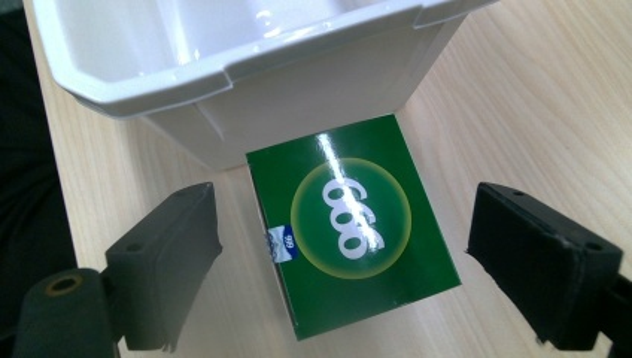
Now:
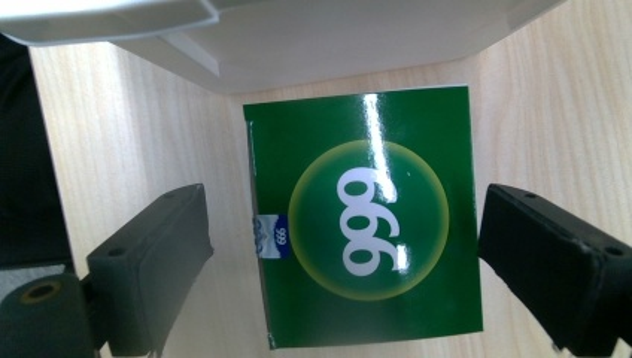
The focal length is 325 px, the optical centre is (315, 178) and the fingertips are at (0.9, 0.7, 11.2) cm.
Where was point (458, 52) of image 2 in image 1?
[389, 105]
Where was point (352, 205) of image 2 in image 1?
[336, 206]
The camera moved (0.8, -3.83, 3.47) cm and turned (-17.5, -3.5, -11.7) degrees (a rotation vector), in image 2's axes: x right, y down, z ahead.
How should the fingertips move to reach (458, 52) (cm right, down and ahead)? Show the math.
In image 1: (389, 105)
Lens distortion: small
With the camera's turn undone = (389, 105) rotated by (17.5, 3.5, 11.7) degrees = (447, 10)
Shift in y = 10 - 52 = -42 px
Pixels from centre = 10 - 178 = -168 px
Depth = (focal length * move down - pixels from centre * move ahead) / shift = (325 * (-3.83) - (-168) * 3.47) / (-42) = (-1244.75 - (-582.96)) / (-42) = -661.79 / (-42) = 15.8 cm
Right of the camera = (x - centre x) * depth / focal length = (458 - 315) * 15.8 / 325 = 7.0 cm
Down from the camera = (y - centre y) * depth / focal length = (52 - 178) * 15.8 / 325 = -6.1 cm
Offset = (right, down, depth) - fingertips = (7.0, -6.1, 15.8) - (0.9, 0.7, 11.2) = (6.1, -6.8, 4.6) cm
If I closed now, would that point be between the fingertips? no
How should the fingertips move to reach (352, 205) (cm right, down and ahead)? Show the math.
In image 1: (336, 206)
Lens distortion: small
With the camera's turn undone = (336, 206) rotated by (17.5, 3.5, 11.7) degrees = (361, 112)
Shift in y = 112 - 205 = -93 px
Pixels from centre = 112 - 178 = -66 px
Depth = (focal length * move down - pixels from centre * move ahead) / shift = (325 * (-3.83) - (-66) * 3.47) / (-93) = (-1244.75 - (-229.02)) / (-93) = -1015.73 / (-93) = 10.9 cm
Right of the camera = (x - centre x) * depth / focal length = (352 - 315) * 10.9 / 325 = 1.2 cm
Down from the camera = (y - centre y) * depth / focal length = (205 - 178) * 10.9 / 325 = 0.9 cm
Offset = (right, down, depth) - fingertips = (1.2, 0.9, 10.9) - (0.9, 0.7, 11.2) = (0.3, 0.2, -0.3) cm
If I closed now, would that point be between the fingertips? yes
